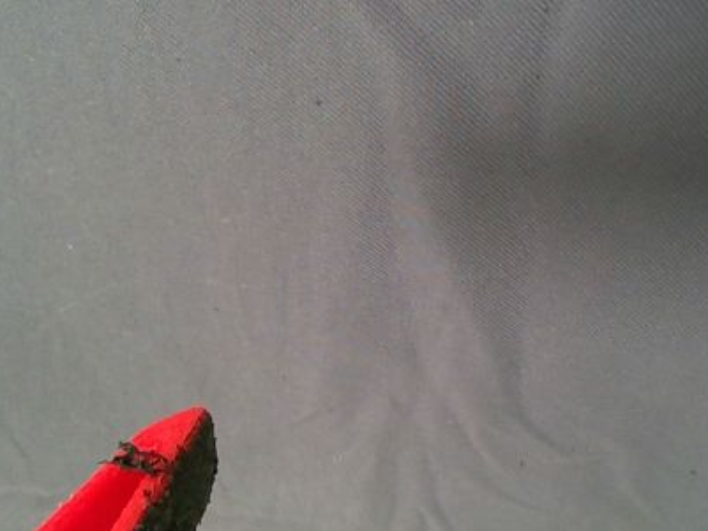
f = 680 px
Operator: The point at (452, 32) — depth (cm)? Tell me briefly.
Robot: Around 15.3 centimeters.
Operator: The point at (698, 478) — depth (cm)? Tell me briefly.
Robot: Around 23.8 centimeters.
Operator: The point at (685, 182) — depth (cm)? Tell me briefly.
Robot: Around 16.6 centimeters.
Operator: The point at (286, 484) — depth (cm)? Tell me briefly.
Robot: Around 27.3 centimeters.
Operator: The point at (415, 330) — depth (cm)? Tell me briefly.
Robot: Around 21.1 centimeters.
